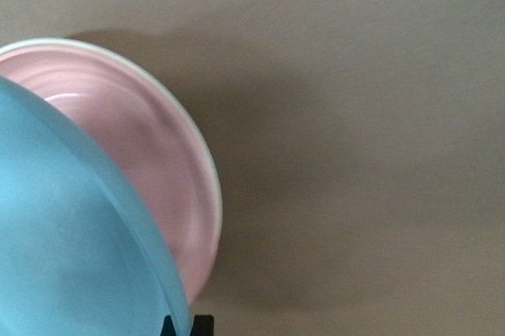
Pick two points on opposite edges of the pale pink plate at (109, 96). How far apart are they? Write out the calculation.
Real size ≈ 14.9 cm
Opposite edges: (38, 39), (217, 240)
Size in the image = √((217 − 38)² + (240 − 39)²) = 269 px
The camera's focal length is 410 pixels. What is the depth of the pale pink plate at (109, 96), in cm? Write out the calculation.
Depth = focal length × real size ÷ size in the image = 410 × 14.9 ÷ 269 = 22.7 cm
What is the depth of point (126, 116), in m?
0.237
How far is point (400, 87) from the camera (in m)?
0.226
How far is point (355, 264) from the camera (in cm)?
27.2
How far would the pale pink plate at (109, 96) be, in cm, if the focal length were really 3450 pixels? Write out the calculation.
Depth = focal length × real size ÷ size in the image = 3450 × 14.9 ÷ 269 = 191.1 cm
